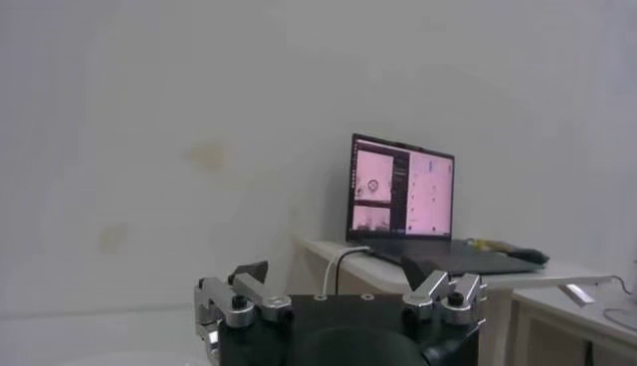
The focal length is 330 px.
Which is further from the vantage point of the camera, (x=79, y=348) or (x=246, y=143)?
(x=246, y=143)

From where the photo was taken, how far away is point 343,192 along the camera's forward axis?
0.87m

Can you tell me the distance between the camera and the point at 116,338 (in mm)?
524

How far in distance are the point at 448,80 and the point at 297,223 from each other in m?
0.66

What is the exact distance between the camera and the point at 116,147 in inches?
25.42

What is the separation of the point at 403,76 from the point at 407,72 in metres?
0.02

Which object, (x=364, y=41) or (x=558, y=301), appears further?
(x=558, y=301)

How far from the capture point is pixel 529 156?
118.6cm

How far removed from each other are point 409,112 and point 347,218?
40.1cm

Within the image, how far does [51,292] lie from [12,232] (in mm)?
127

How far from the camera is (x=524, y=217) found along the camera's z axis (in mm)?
1183

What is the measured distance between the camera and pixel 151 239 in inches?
26.46

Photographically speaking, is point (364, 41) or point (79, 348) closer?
point (79, 348)

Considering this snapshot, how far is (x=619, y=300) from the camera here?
3.573 ft

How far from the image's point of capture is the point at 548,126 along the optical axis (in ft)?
4.04

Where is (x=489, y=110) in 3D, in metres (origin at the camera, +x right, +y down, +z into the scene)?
(0.565, -0.263, 1.096)

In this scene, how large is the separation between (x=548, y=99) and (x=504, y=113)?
260mm

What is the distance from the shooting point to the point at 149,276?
668mm

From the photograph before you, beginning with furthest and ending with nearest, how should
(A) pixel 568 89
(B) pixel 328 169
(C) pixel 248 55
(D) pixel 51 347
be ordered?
(A) pixel 568 89, (B) pixel 328 169, (C) pixel 248 55, (D) pixel 51 347

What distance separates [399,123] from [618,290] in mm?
1113

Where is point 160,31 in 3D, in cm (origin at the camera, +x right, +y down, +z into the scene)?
(-33.3, -32.8, 67.5)

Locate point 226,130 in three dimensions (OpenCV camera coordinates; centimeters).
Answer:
(-21.3, -13.1, 73.6)

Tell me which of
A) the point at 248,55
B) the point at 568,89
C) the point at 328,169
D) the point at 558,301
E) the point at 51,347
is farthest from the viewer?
the point at 568,89
